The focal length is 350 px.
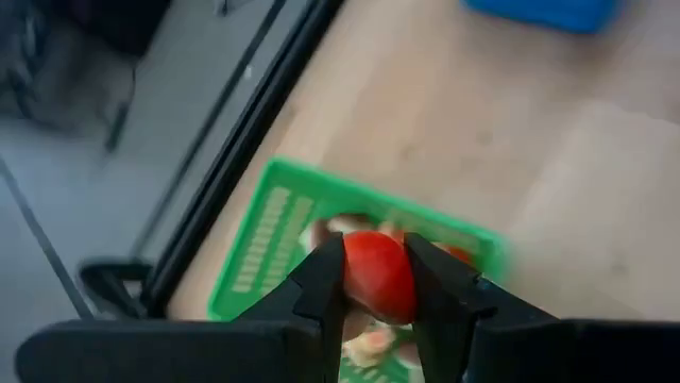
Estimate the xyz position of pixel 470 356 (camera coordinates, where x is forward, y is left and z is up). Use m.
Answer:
(0.061, -0.023, -0.029)

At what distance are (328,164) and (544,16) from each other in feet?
0.563

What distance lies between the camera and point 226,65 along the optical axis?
1615 millimetres

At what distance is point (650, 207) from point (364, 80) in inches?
7.81

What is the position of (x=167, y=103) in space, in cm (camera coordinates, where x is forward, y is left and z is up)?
(175.8, 90.1, 46.8)

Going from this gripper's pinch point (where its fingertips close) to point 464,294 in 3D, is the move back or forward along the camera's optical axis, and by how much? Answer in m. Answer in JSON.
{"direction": "back", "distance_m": 0.043}

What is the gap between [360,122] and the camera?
0.267 m

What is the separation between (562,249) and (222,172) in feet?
0.831

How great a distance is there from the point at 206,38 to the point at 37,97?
1330mm

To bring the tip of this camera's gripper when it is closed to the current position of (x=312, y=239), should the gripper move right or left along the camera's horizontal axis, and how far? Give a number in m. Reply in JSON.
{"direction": "left", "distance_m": 0.030}

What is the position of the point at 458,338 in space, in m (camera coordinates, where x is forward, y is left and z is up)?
(0.065, -0.022, -0.027)

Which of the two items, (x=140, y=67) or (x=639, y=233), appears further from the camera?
(x=140, y=67)

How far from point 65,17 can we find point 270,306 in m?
2.342

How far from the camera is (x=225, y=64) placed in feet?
5.318

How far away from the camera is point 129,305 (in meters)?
0.295

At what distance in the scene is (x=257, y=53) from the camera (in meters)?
1.537

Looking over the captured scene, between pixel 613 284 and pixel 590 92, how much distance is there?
0.364 ft

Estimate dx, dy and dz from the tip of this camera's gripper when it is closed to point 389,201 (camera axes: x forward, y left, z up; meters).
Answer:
(0.071, -0.014, 0.016)

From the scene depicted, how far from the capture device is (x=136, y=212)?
168.6cm

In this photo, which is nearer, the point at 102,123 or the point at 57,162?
the point at 102,123

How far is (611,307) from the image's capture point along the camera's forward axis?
0.579 ft

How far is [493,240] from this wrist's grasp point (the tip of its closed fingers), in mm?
74

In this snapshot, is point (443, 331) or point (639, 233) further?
point (639, 233)

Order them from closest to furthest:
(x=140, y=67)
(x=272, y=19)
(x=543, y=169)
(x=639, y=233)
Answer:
(x=639, y=233)
(x=543, y=169)
(x=272, y=19)
(x=140, y=67)

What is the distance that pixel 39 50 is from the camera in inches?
78.58

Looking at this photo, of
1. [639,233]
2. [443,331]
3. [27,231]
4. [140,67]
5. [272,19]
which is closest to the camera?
[443,331]

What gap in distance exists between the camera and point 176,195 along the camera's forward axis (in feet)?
5.179
